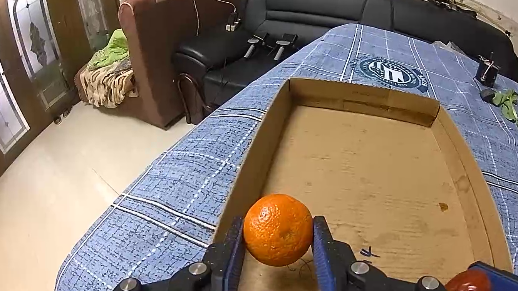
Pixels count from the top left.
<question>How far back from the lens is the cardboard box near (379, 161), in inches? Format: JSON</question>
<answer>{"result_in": 8.8}</answer>
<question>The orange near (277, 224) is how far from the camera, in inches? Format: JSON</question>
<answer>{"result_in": 4.0}</answer>
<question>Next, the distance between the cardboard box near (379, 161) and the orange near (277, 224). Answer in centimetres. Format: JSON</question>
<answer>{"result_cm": 16.1}</answer>
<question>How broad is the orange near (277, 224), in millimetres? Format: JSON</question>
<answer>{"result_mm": 33}</answer>
